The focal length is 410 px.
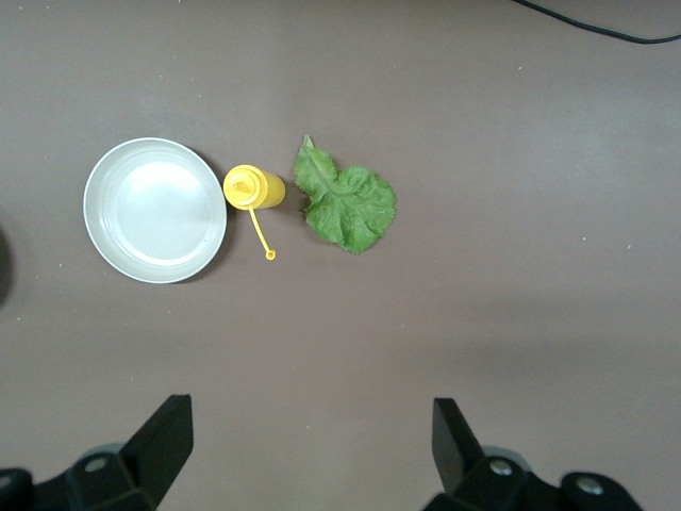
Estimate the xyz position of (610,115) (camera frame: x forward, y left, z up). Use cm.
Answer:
(55.1, -36.1, 19.2)

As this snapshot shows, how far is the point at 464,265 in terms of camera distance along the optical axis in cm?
58.6

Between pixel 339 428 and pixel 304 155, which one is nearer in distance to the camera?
pixel 304 155

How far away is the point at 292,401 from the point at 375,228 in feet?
0.954

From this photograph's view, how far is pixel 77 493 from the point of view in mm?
96

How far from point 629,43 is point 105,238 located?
75.6cm

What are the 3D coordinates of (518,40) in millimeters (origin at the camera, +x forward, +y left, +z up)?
(541, -233, 287)

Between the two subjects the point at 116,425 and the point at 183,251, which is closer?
the point at 183,251

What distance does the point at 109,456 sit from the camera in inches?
4.38

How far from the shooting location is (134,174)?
571 millimetres

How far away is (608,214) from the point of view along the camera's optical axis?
0.570 metres

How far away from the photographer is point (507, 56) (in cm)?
54.4

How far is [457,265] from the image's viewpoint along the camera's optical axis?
1.925 ft

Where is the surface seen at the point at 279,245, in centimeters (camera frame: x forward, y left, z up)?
(59.0, 9.1, 1.7)

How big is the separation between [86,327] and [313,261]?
35.8cm

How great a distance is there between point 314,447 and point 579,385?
410 millimetres

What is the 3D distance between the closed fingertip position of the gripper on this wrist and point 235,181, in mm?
316

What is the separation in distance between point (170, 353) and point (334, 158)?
37.9 centimetres

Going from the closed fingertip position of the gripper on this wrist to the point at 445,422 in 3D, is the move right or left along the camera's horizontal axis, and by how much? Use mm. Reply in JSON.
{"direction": "right", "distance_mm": 43}

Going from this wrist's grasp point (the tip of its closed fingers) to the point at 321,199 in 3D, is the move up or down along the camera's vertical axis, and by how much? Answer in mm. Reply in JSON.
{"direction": "up", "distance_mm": 138}

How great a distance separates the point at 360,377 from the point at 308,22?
19.72 inches

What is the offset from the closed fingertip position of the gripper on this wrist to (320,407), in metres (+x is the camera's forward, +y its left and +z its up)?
(0.459, 0.023, -0.167)

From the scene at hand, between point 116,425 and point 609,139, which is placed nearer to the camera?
point 609,139

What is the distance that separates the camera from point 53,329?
2.024ft

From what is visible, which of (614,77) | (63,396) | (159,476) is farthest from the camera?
(63,396)

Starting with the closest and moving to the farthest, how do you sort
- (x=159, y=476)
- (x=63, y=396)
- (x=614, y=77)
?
1. (x=159, y=476)
2. (x=614, y=77)
3. (x=63, y=396)

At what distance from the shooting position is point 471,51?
0.544 meters
